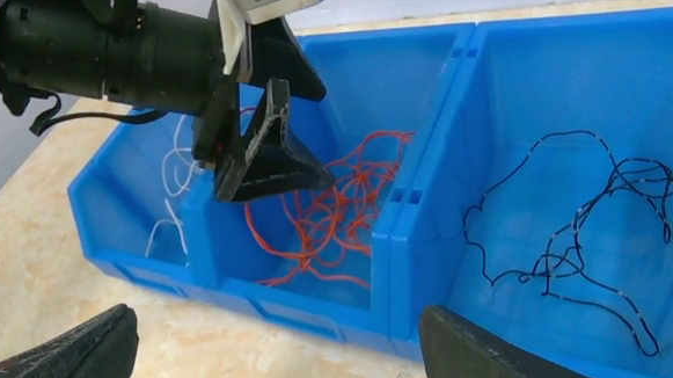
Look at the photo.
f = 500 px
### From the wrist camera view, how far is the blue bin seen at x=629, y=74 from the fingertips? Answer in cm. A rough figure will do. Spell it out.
thirty-three centimetres

